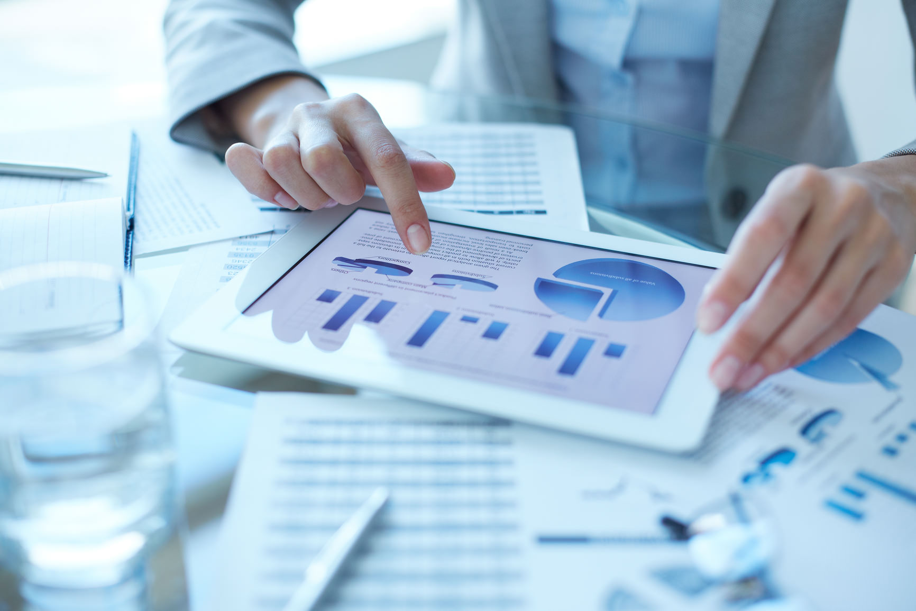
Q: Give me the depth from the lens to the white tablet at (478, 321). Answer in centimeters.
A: About 40.5 cm from the camera.
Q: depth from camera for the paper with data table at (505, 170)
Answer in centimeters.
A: Somewhere near 57.8 cm.
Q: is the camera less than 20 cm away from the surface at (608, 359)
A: No
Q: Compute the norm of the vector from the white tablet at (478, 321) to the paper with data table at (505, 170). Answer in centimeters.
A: Best guess: 20.0 cm.
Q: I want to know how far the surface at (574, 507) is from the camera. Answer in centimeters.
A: It's roughly 33.3 cm from the lens.
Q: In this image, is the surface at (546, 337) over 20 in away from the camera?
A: No
